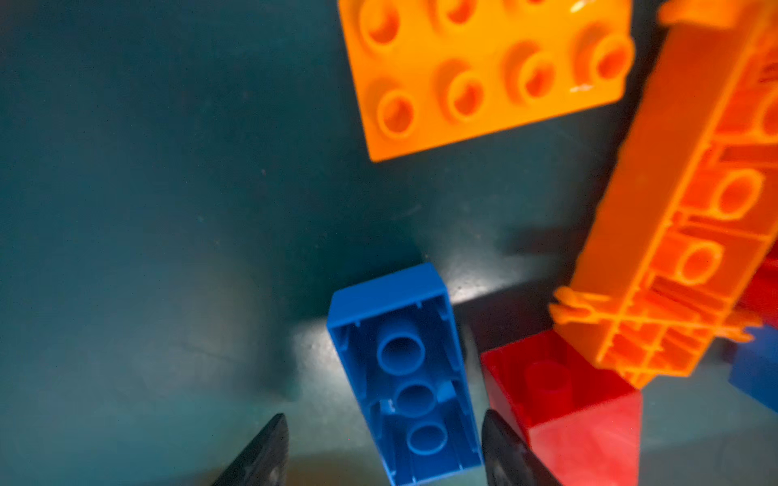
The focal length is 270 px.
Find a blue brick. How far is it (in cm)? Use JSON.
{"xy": [390, 319], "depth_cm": 8.1}
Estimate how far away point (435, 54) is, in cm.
6.3
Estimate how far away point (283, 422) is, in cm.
8.8
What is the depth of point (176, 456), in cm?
11.2
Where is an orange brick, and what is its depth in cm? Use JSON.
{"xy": [463, 69], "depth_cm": 6.4}
